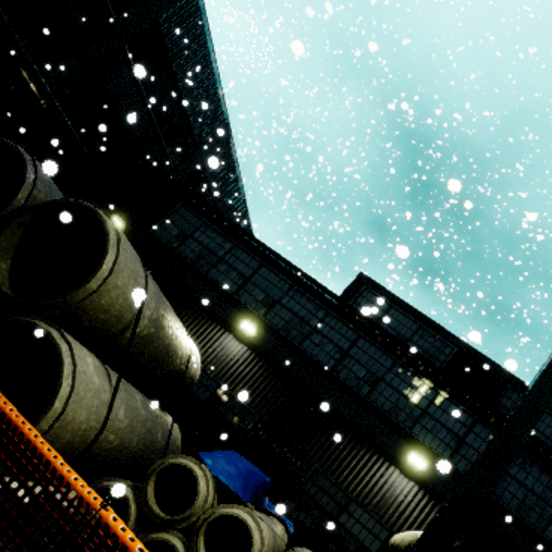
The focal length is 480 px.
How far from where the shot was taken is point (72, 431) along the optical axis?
21.1ft

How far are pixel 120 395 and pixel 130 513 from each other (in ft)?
6.33

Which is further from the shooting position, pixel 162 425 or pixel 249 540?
pixel 249 540

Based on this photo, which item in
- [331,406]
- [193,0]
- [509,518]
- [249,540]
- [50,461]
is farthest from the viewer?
[193,0]

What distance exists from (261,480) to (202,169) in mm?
22402

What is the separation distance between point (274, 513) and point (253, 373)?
4.41 metres

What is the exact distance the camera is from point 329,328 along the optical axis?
46.6ft

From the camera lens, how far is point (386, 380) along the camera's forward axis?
13.3m

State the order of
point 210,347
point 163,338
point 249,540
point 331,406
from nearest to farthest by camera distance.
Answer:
point 163,338
point 249,540
point 331,406
point 210,347

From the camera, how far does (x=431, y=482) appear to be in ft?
38.4

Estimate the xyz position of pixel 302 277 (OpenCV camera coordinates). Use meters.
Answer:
(0.82, 0.13, 14.81)

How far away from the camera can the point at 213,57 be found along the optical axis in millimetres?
23953

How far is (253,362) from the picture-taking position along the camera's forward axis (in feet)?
44.9

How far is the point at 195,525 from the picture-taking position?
703cm

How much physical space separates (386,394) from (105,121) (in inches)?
642

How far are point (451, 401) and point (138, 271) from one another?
926 cm

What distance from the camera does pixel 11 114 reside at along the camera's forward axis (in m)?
17.6

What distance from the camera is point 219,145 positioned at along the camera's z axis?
90.8ft

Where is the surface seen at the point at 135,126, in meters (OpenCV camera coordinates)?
(-6.36, -6.57, 22.57)

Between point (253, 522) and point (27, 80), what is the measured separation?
618 inches

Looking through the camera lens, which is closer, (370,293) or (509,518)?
(509,518)

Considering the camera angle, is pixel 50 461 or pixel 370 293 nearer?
pixel 50 461

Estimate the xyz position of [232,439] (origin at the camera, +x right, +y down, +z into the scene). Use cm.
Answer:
(-121, 455, 1277)
